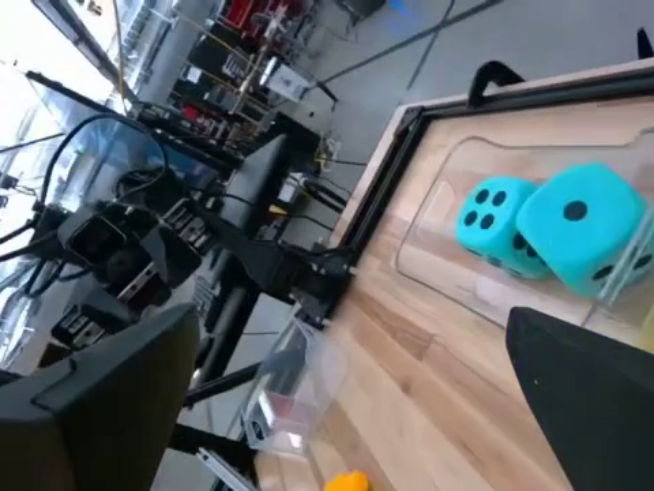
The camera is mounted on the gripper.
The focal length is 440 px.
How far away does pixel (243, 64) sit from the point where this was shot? Approximately 4.97m.
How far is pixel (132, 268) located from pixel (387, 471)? Roughly 0.37m.
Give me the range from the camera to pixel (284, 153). The depth is 1.28m.
